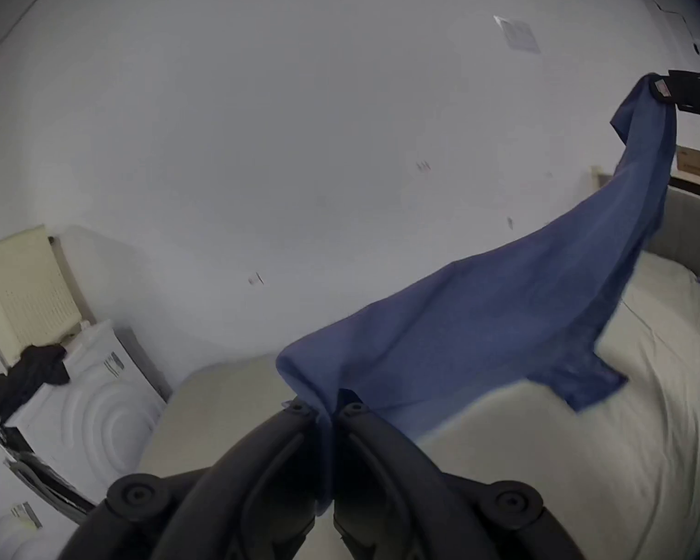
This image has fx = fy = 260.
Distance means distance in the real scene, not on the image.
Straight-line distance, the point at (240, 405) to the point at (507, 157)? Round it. About 123 centimeters, straight-line.
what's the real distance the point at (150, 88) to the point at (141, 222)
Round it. Looks like 48 centimeters.
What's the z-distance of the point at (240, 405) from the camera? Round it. Looks like 66 centimeters.
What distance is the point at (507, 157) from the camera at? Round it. Maybe 80 centimeters.
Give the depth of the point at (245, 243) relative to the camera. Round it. I'd estimate 79 centimeters.
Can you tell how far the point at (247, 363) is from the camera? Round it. It's about 84 centimeters away.
